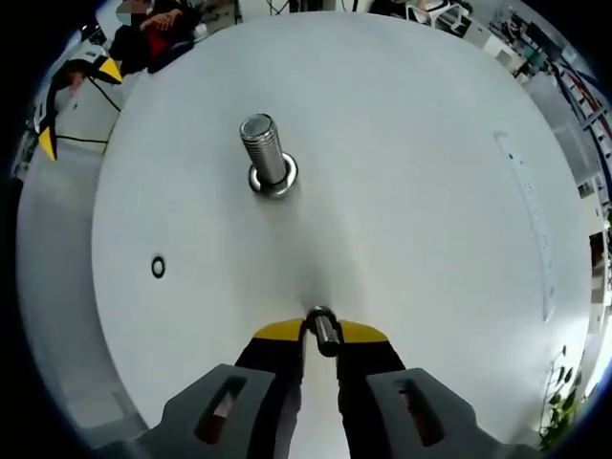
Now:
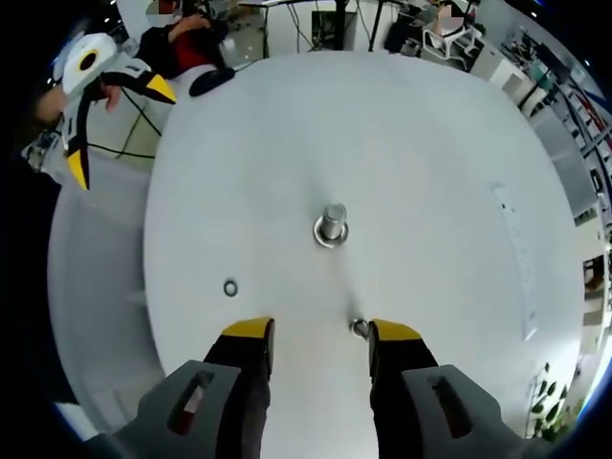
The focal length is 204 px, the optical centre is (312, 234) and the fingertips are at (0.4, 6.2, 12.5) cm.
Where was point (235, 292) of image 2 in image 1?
[162, 272]
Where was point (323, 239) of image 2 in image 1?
[262, 186]
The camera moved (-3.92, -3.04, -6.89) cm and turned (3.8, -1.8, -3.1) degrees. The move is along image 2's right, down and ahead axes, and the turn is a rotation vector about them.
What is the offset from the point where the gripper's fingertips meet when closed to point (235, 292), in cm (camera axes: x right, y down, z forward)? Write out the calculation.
Same point in image 1: (162, 272)
Lens distortion: too large to triangulate
Estimated depth: about 20.8 cm
Right of the camera: about -8.6 cm
Down from the camera: about 6.5 cm
Offset = (right, down, depth) - fingertips = (-8.6, 6.5, 20.8) - (0.4, 6.2, 12.5) = (-9.0, 0.3, 8.3) cm
Would the fingertips close on that exact spot? no
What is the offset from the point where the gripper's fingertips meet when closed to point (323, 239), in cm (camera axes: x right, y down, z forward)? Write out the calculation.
Same point in image 1: (262, 186)
Lens distortion: small
Corrected for the turn = (262, 186) rotated by (-3.8, 1.8, 3.1) degrees = (272, 198)
Parallax in x = 272 - 323 = -51 px
Pixels from centre = 272 - 312 = -40 px
Depth = (focal length * move right - pixels from centre * move ahead) / parallax = (204 * (-3.92) - (-40) * (-6.89)) / (-51) = (-799.68 - 275.6) / (-51) = -1075.28 / (-51) = 21.1 cm
Right of the camera = (x - centre x) * depth / focal length = (323 - 312) * 21.1 / 204 = 1.1 cm
Down from the camera = (y - centre y) * depth / focal length = (239 - 234) * 21.1 / 204 = 0.5 cm
Offset = (right, down, depth) - fingertips = (1.1, 0.5, 21.1) - (0.4, 6.2, 12.5) = (0.7, -5.7, 8.6) cm
Would the fingertips close on that exact spot? no
